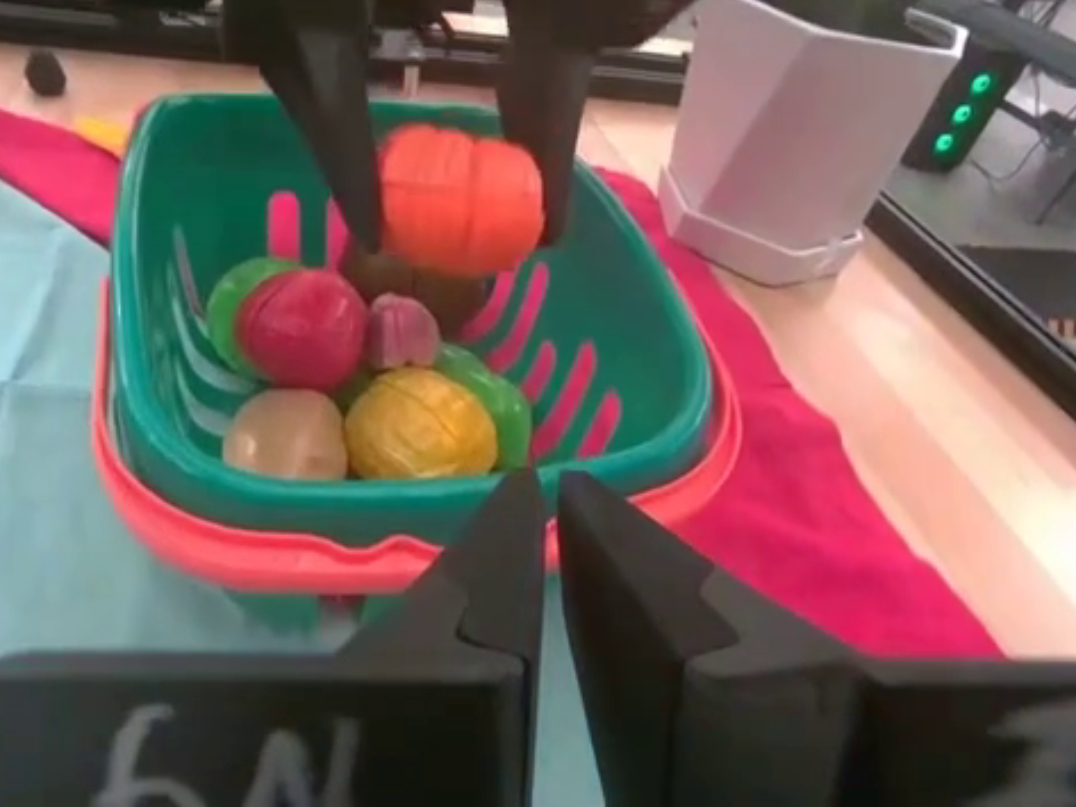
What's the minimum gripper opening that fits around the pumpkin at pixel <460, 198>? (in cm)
Best guess: 4.4cm.
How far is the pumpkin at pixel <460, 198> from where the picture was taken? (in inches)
Around 7.9in.
